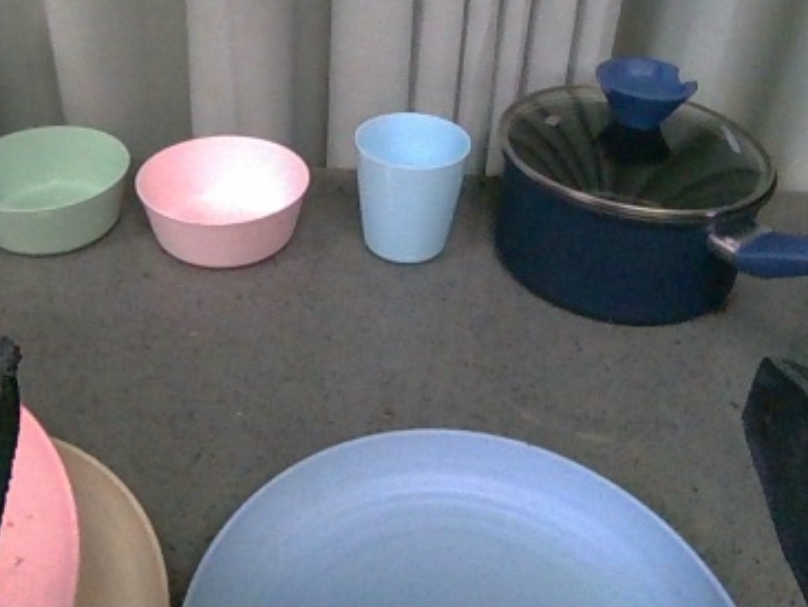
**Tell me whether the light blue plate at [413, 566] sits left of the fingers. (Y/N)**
N

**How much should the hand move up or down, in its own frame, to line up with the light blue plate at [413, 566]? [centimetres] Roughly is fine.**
down: 27cm

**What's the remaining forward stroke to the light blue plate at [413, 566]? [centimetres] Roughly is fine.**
17cm

